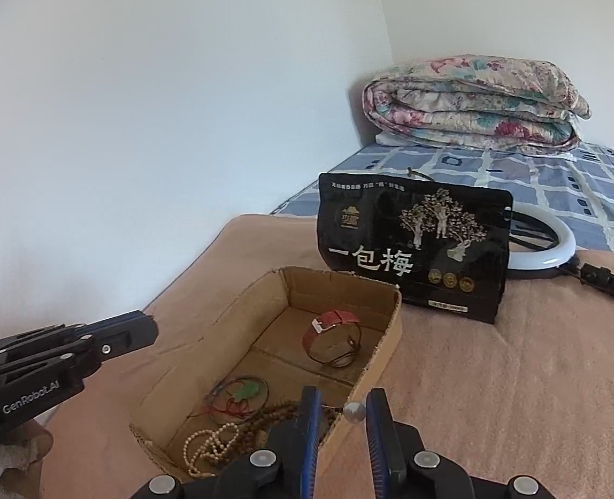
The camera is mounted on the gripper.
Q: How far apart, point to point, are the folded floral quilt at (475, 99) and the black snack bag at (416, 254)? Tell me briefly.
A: approx 31.4 inches
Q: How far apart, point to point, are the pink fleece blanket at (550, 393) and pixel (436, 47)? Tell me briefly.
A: approx 57.5 inches
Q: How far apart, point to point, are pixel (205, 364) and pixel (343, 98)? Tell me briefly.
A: approx 37.5 inches
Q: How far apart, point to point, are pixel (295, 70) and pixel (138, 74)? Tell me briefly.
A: approx 18.0 inches
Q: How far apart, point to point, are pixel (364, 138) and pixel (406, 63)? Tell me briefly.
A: approx 13.1 inches
